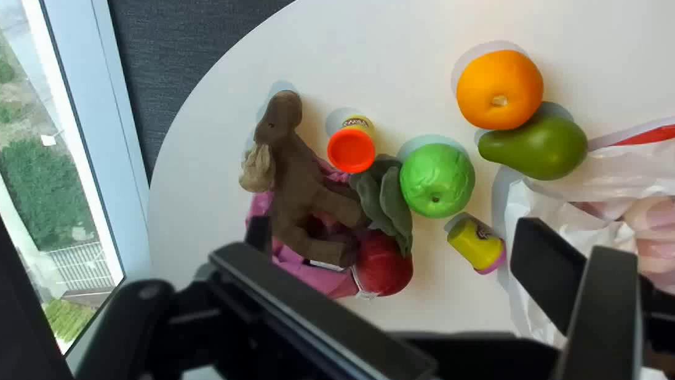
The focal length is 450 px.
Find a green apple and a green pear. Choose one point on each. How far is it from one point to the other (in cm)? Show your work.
Green apple: at (436, 183), depth ≈ 46.0 cm
Green pear: at (537, 145), depth ≈ 43.2 cm
Difference across the image ≈ 9.6 cm
Depth difference = 46.0 - 43.2 = 2.8 cm
Total distance = sqrt(difference across the image^2 + depth difference^2) = sqrt(9.6^2 + 2.8^2) = 10.0 cm
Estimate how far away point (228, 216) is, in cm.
64.6
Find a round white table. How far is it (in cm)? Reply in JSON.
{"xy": [208, 149], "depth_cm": 59.1}
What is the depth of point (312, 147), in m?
0.553
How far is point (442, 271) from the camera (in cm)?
60.8
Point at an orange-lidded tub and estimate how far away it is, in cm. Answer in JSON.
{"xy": [351, 149], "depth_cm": 48.4}
